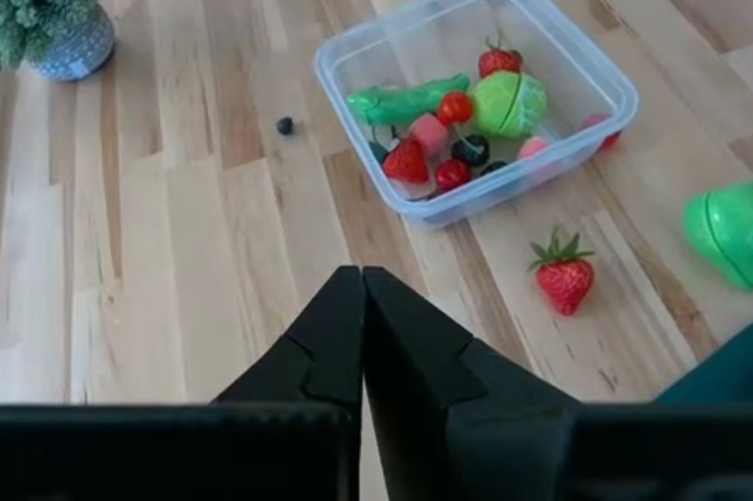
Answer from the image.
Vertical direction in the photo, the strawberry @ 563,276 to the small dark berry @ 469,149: up.
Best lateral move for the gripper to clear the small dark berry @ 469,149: left.
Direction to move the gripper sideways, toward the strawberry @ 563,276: right.
